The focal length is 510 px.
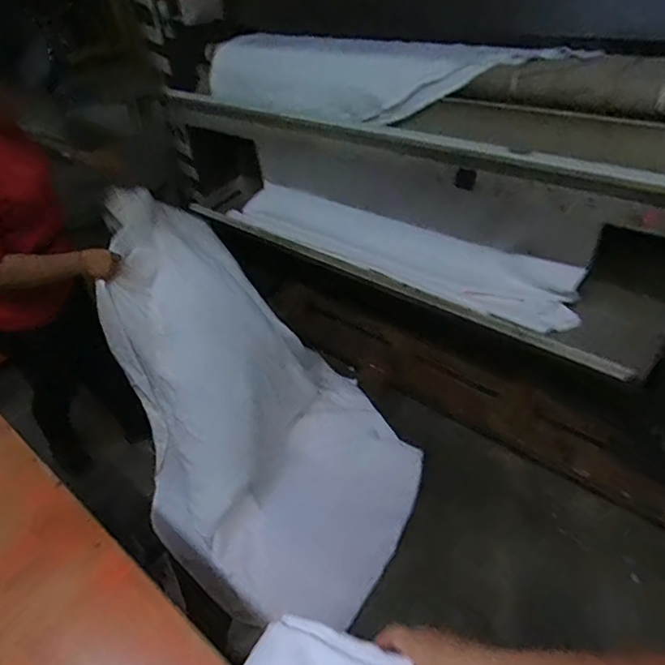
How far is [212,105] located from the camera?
163.9 centimetres

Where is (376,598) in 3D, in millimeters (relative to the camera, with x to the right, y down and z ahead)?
(121, 731, 1412)

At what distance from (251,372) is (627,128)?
1141 mm

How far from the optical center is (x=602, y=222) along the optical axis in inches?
41.69

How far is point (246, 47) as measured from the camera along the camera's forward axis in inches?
70.44

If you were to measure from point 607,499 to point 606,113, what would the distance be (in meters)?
1.034

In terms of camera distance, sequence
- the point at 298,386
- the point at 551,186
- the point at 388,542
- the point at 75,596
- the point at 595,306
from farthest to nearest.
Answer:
the point at 298,386 > the point at 388,542 > the point at 595,306 > the point at 551,186 > the point at 75,596

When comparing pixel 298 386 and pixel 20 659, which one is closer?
pixel 20 659

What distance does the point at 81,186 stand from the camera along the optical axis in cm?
157.9

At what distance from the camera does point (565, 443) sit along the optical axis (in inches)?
61.71

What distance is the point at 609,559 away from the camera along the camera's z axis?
140.7 cm

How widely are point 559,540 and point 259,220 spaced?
1.498 meters

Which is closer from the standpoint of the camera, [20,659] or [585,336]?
[20,659]

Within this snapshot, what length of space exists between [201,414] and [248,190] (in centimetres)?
123.0

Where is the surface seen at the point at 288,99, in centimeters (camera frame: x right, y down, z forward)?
(-14.8, -78.1, 172.4)

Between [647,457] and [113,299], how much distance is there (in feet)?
5.026

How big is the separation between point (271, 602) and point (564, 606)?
794 mm

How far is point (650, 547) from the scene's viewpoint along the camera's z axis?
1.386 meters

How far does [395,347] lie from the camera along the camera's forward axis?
2026mm

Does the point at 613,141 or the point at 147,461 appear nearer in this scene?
the point at 613,141

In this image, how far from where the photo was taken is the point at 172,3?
71.22 inches

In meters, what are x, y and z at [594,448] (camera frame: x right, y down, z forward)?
(0.769, 0.340, 1.512)

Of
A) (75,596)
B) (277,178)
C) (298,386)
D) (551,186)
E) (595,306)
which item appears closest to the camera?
(75,596)
